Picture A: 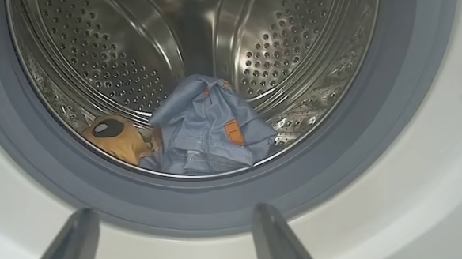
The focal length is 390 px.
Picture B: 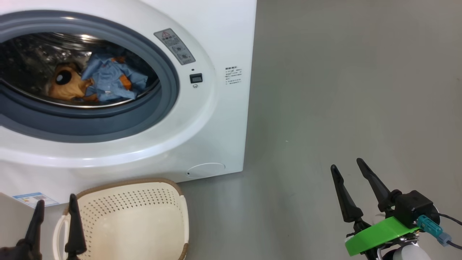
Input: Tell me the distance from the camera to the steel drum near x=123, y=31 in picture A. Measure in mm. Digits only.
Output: 621
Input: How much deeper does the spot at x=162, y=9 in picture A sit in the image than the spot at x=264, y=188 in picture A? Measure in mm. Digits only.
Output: 221
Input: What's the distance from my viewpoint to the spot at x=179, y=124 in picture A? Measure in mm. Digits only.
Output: 472
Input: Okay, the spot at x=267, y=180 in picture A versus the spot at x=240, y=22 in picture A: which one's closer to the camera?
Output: spot at x=267, y=180 in picture A
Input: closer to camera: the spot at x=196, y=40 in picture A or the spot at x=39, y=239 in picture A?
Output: spot at x=39, y=239 in picture A
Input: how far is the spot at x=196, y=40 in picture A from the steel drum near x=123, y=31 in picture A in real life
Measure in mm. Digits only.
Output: 120
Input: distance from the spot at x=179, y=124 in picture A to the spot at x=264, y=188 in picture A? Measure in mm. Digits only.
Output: 148
